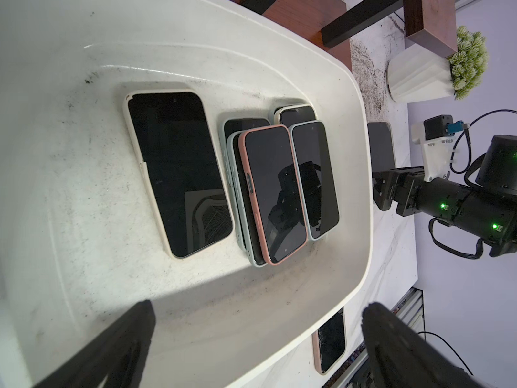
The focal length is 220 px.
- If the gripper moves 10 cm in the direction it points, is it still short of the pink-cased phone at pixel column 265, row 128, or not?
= yes
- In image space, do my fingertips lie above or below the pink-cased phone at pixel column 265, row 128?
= below
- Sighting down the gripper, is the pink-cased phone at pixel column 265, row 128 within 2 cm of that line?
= no
